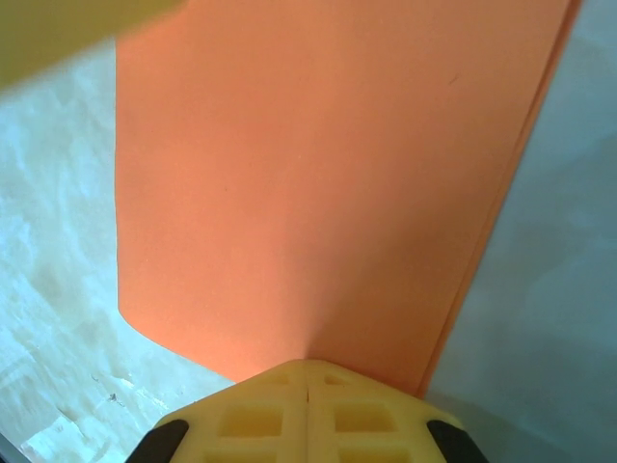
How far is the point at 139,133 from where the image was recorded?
97mm

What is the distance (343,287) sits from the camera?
0.257 feet

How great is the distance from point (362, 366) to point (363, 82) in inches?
2.25

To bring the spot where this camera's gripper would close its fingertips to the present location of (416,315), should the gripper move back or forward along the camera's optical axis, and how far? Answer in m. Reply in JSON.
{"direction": "back", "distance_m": 0.022}

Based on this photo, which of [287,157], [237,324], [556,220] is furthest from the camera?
[237,324]

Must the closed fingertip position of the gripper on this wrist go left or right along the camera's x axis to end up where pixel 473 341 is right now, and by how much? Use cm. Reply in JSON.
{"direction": "right", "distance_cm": 2.9}

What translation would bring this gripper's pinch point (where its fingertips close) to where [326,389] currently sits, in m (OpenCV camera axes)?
(0.003, -0.005, -0.019)

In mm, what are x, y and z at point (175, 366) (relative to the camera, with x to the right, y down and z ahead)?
(-43, 42, 122)

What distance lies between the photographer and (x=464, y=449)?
0.182 ft

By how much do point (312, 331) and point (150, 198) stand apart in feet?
0.186

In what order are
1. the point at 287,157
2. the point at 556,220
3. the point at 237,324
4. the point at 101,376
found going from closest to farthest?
the point at 556,220
the point at 287,157
the point at 237,324
the point at 101,376

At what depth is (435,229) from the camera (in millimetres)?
65

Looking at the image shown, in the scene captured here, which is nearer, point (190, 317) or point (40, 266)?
point (190, 317)

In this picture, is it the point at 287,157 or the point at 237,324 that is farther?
the point at 237,324

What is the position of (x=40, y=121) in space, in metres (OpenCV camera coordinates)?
(-0.087, -0.037, 0.122)

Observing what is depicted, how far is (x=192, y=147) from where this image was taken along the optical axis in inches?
3.50

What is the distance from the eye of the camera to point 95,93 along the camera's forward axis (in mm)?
103

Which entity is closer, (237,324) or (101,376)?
(237,324)

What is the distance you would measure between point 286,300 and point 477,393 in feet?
0.141

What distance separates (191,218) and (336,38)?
0.056 meters

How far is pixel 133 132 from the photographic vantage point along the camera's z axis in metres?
0.098

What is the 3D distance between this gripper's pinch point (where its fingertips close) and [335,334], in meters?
0.018

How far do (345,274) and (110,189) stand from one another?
0.078 m

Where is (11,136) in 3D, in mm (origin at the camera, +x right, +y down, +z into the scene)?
(-108, -36, 136)

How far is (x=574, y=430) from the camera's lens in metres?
0.063

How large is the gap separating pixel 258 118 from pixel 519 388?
0.229 ft

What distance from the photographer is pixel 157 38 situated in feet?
0.277
